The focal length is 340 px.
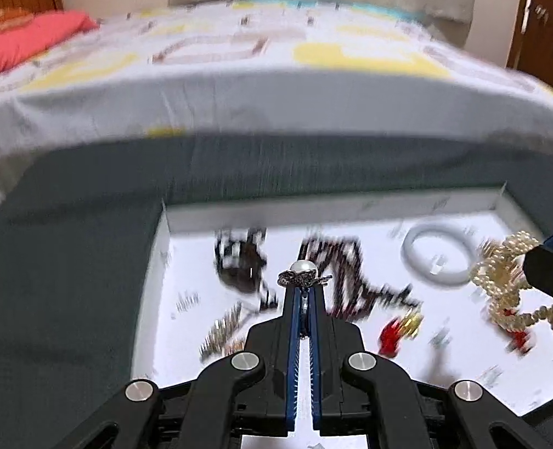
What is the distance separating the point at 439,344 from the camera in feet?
0.646

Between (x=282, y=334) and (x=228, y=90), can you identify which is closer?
(x=282, y=334)

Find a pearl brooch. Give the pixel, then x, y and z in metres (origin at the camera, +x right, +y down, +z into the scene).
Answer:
[303, 273], at (0.010, 0.019, 0.130)

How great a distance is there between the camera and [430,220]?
0.923ft

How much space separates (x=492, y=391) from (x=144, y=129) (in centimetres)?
52.3

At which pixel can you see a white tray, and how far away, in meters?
[173,275], 0.247 meters

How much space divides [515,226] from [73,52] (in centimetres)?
108.5

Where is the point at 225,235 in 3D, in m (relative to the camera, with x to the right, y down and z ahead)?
(-0.042, 0.009, 0.277)

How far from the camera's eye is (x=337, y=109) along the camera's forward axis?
45.4cm

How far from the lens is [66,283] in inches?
9.33

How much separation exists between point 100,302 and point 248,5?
5.161 ft

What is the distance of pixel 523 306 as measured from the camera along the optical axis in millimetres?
210

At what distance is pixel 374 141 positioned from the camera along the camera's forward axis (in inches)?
17.19

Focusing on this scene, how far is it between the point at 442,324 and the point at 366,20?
120.3 cm

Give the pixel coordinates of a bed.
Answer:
[223,78]

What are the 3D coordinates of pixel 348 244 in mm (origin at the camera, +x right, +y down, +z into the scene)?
(55, 15, 256)

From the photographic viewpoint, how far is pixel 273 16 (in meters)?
1.016

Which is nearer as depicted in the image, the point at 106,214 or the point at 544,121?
the point at 106,214

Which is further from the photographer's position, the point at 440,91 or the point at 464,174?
the point at 440,91

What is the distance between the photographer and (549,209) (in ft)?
1.045

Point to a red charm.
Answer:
(395, 331)
